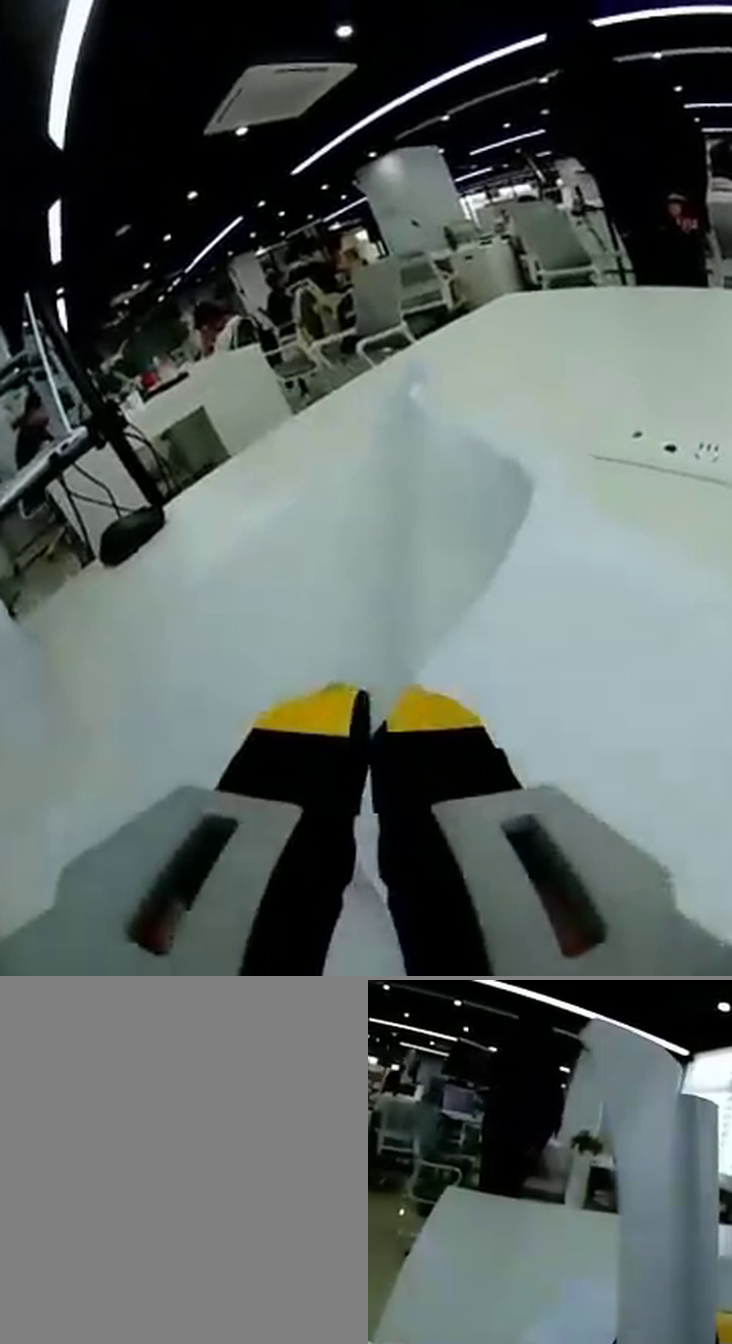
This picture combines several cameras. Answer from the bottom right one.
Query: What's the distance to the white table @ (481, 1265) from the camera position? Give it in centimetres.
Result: 59.1cm from the camera.
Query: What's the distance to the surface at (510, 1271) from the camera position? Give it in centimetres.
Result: 59.7cm from the camera.
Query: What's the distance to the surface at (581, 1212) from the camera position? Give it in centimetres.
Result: 117.2cm from the camera.
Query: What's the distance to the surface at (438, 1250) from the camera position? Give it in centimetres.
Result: 60.7cm from the camera.
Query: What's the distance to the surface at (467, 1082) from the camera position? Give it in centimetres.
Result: 302.2cm from the camera.
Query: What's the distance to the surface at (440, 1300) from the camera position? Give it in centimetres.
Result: 44.6cm from the camera.
